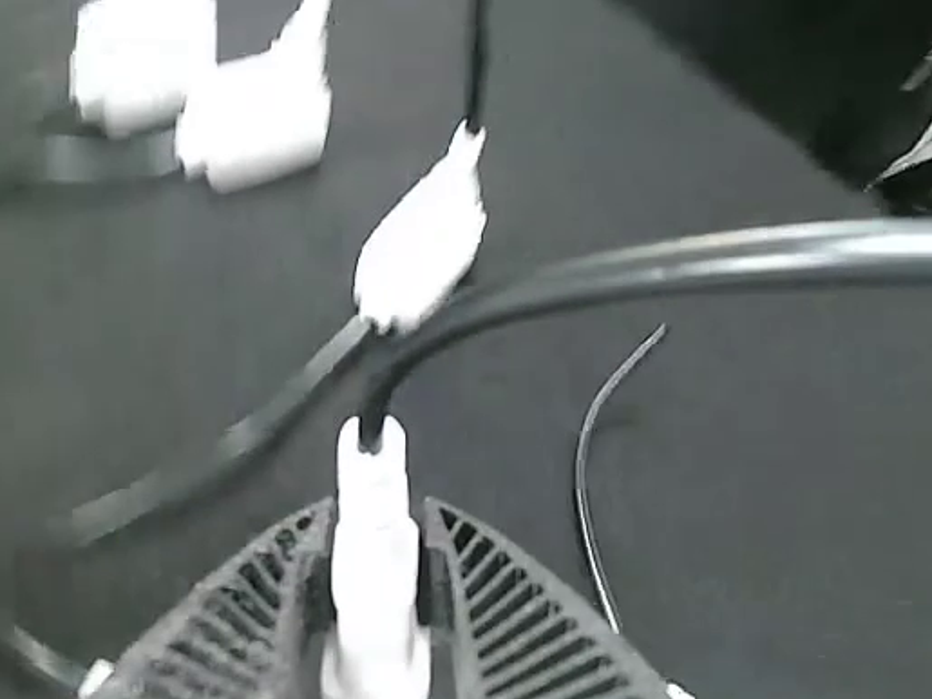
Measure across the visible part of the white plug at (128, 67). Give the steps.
Real size ≈ 5.2 cm
Endpoints: (71, 67), (214, 67)
Apparent size = 214 - 71 = 143 px
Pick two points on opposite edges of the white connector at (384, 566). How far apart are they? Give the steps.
Real size ≈ 1.3 cm
Endpoints: (332, 566), (418, 566)
Apparent size = 418 - 332 = 86 px
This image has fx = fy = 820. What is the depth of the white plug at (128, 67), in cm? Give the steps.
Depth = focal length · real size / apparent size = 820 · 5.2 / 143 = 29.8 cm
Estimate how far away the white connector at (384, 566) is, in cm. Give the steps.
Depth = focal length · real size / apparent size = 820 · 1.3 / 86 = 12.4 cm
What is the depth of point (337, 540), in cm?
12.1
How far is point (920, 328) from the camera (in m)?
0.371
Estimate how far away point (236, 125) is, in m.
0.307
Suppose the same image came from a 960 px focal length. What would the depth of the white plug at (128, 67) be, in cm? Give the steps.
Depth = focal length · real size / apparent size = 960 · 5.2 / 143 = 34.9 cm
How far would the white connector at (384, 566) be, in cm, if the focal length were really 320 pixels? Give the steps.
Depth = focal length · real size / apparent size = 320 · 1.3 / 86 = 4.8 cm
